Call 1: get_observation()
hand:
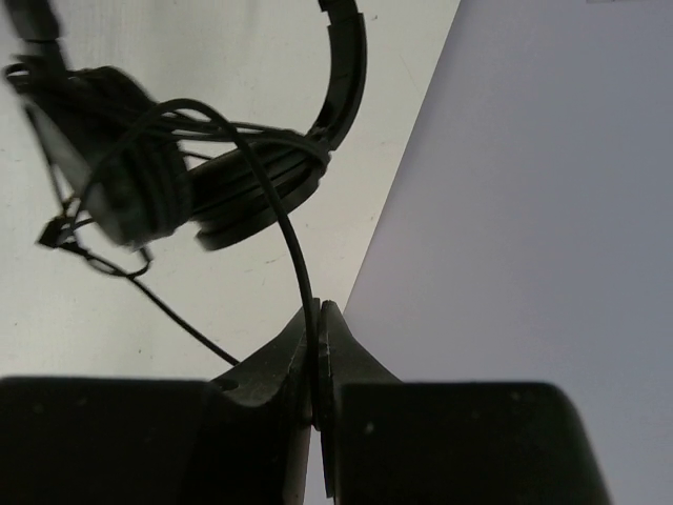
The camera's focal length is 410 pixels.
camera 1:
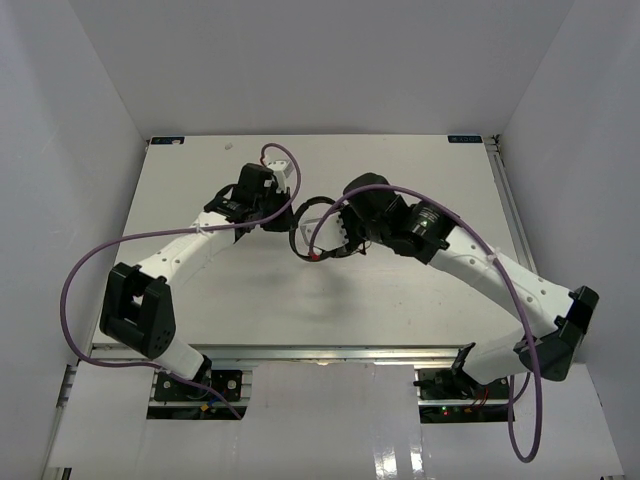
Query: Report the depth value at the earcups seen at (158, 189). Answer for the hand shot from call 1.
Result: Approximately 0.150 m.
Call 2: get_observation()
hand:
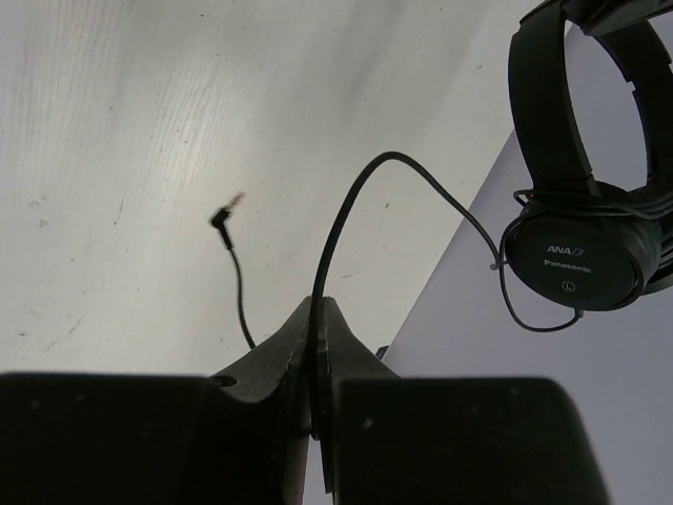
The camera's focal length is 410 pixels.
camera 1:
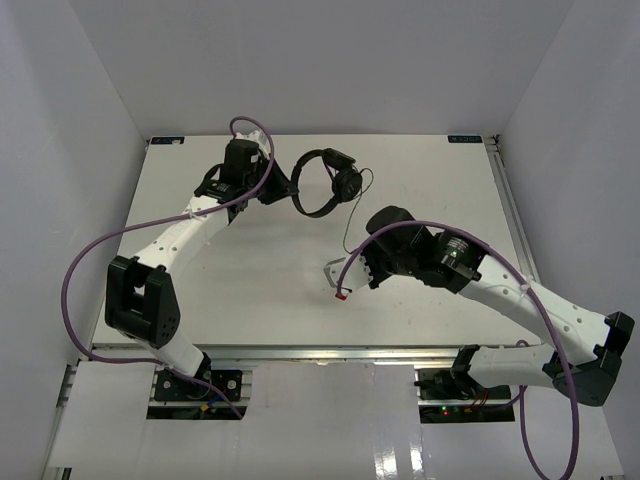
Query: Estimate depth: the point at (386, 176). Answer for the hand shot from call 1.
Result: Its depth is about 0.654 m.
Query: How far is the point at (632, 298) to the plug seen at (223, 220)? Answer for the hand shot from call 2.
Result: 0.322 m
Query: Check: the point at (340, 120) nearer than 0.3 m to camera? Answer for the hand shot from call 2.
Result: no
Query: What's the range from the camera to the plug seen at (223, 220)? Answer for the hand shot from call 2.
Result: It's about 0.392 m away.
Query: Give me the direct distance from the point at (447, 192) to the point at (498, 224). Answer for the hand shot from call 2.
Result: Around 0.119 m, point to point.
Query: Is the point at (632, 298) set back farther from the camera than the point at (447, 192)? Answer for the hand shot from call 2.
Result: no
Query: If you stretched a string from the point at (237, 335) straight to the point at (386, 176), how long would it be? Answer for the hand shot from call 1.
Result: I get 0.332 m.
